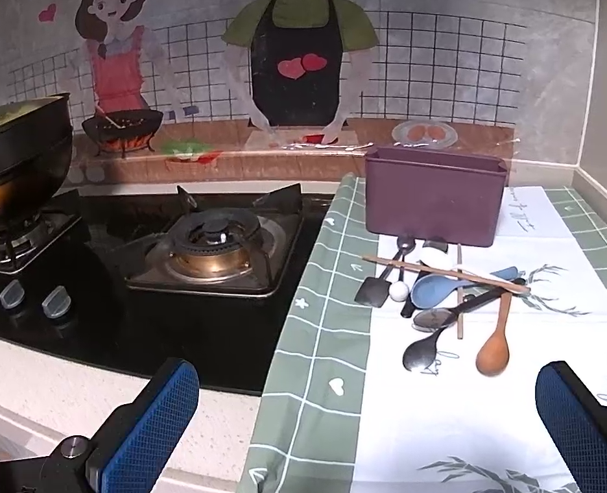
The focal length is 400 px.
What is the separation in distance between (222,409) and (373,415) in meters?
0.125

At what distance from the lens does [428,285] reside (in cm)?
43.7

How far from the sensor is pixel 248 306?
42.2cm

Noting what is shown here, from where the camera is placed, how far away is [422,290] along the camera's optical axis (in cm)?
42.9

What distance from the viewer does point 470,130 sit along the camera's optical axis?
0.650 m

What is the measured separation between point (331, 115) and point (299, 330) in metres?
0.449

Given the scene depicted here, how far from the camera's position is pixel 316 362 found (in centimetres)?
33.4

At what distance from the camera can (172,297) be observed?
1.455ft

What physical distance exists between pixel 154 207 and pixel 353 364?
0.494 meters

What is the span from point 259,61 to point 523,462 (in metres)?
0.695

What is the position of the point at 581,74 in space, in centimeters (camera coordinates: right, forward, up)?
(49.4, 54.7, 31.9)

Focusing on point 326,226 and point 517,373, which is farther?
point 326,226

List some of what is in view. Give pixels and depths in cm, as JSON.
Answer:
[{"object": "wooden spoon", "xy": [495, 346], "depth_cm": 33.3}, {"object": "purple utensil holder", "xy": [436, 197], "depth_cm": 49.7}, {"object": "deer-print cloth", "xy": [462, 427], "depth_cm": 27.0}, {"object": "gas stove", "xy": [137, 265], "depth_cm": 49.9}, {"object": "blue spoon", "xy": [439, 289], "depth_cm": 43.1}]

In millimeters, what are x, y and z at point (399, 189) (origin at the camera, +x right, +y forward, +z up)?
(126, 510, 75)

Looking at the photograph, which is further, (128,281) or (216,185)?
(216,185)

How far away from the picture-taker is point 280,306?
0.420m

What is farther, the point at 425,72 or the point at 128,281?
the point at 425,72

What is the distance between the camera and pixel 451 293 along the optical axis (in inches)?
16.86
